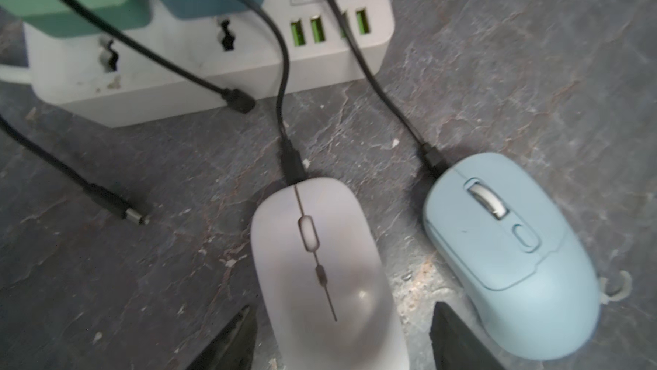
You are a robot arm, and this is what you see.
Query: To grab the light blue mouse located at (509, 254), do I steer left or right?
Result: right
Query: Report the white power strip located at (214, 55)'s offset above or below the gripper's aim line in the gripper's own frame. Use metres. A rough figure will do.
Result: up 0.09
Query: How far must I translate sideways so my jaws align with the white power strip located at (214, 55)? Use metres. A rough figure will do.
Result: left 0.06
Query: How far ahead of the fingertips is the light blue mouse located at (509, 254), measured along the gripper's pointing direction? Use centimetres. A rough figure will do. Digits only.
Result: 2
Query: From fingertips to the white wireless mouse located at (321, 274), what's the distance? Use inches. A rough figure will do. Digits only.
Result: 1
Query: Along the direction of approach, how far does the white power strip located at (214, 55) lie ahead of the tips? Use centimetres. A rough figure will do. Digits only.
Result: 6
